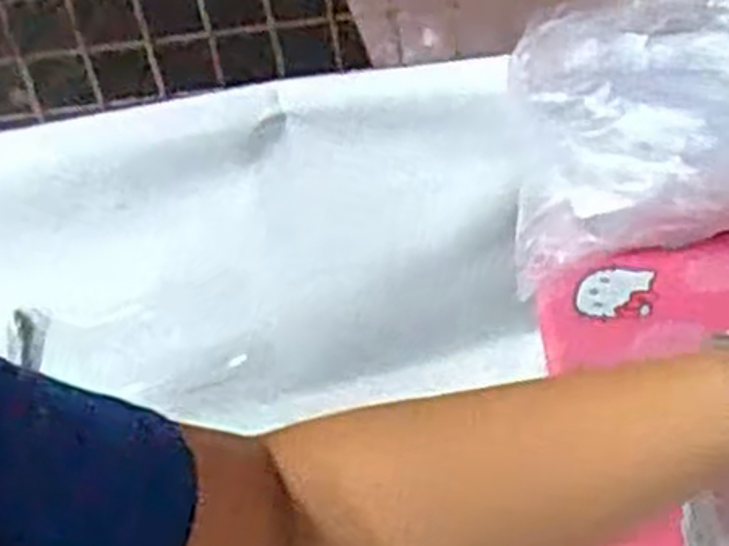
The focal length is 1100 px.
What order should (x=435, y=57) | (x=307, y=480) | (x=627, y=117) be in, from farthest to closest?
(x=435, y=57) → (x=627, y=117) → (x=307, y=480)

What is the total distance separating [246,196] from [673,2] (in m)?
0.437

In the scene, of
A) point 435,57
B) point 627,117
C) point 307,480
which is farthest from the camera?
point 435,57

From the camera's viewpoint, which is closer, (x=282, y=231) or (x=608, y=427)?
(x=608, y=427)

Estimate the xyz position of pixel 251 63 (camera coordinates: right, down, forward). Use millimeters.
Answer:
(-100, -191, 1034)

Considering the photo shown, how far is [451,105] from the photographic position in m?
1.047

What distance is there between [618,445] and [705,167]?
477 millimetres

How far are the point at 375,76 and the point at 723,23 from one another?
32.5cm

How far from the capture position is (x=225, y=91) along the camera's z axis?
3.439ft

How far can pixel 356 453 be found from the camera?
0.434 metres

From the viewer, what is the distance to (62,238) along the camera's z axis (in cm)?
106.4

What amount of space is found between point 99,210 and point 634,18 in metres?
0.517

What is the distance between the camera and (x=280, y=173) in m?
1.068

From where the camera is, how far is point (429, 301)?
1.087 metres

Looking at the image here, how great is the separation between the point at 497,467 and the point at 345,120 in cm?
66.6

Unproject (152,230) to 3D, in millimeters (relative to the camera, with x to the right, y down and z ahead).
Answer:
(-190, -40, 1062)

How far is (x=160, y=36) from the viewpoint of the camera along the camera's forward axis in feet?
3.369

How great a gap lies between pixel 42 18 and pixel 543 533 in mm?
747

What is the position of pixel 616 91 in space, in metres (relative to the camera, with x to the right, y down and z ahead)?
(0.207, -0.151, 0.884)

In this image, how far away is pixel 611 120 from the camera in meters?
0.870

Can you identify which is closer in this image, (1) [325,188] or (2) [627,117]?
(2) [627,117]

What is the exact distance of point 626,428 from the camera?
42.7cm

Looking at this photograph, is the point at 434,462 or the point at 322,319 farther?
the point at 322,319
